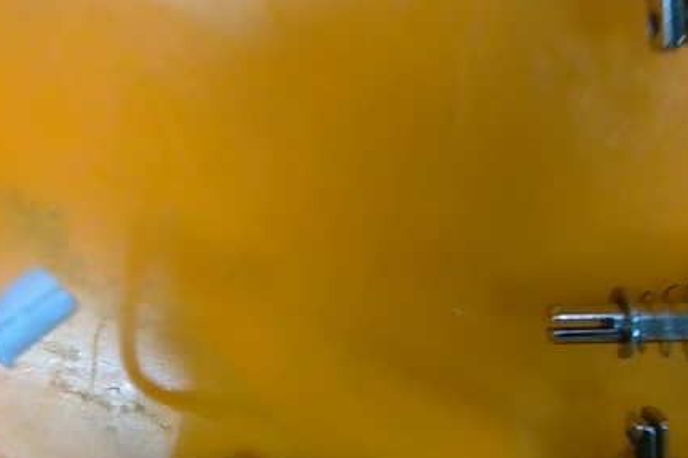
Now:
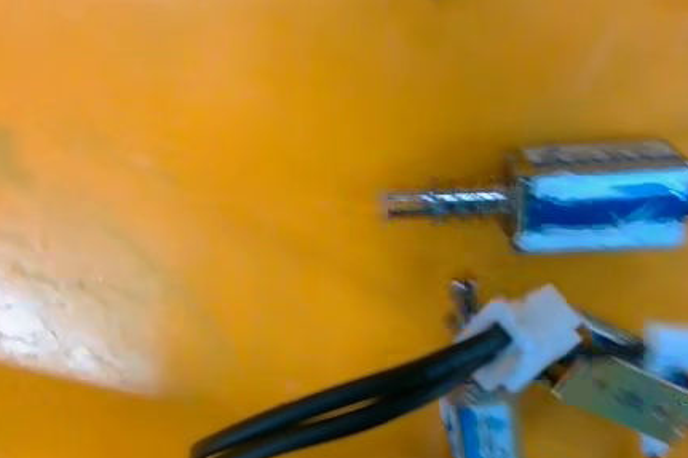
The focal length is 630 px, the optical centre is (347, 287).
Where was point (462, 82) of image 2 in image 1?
[674, 166]
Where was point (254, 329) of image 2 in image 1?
out of view
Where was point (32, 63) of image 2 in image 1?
[102, 128]
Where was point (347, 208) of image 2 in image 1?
[499, 322]
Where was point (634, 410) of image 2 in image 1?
out of view
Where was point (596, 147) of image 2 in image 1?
out of view
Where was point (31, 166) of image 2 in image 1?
[90, 259]
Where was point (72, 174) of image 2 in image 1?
[143, 270]
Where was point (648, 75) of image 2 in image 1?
out of view
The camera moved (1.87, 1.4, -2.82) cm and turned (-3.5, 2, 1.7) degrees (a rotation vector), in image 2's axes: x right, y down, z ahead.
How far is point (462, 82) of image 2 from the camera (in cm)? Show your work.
In image 1: (674, 166)
Lens distortion: small
Corrected for the turn = (674, 166) rotated by (3.5, -2, -1.7) degrees = (647, 119)
Disparity in x = 647 - 462 = 185 px
Pixels from centre = 647 - 347 = 300 px
Depth = (focal length * move right - pixels from centre * move ahead) / disparity = (630 * 1.87 - 300 * (-2.82)) / 185 = (1178.1 - (-846)) / 185 = 2024.1 / 185 = 10.9 cm
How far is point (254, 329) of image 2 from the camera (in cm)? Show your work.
In image 1: out of view, so can't triangulate
Estimated depth ~ 13.2 cm
